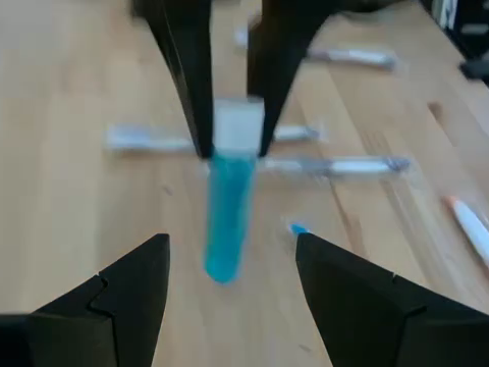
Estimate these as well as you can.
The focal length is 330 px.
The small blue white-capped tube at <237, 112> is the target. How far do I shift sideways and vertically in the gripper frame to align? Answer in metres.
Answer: It's 0.005 m to the right and 0.037 m up.
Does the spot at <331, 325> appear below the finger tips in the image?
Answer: Yes.
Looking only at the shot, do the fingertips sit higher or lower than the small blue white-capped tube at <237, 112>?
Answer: In the shot, the fingertips appear lower than the small blue white-capped tube at <237, 112>.
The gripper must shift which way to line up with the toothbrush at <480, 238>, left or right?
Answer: Pretty sure it's right.
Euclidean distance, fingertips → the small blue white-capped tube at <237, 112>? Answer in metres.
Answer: 0.058 m.
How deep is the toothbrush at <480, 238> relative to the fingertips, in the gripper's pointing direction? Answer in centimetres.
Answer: I'd say 12.8 cm.
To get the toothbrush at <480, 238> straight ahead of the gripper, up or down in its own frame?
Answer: To aim directly at the toothbrush at <480, 238>, the end effector must shift, in its own frame, down.
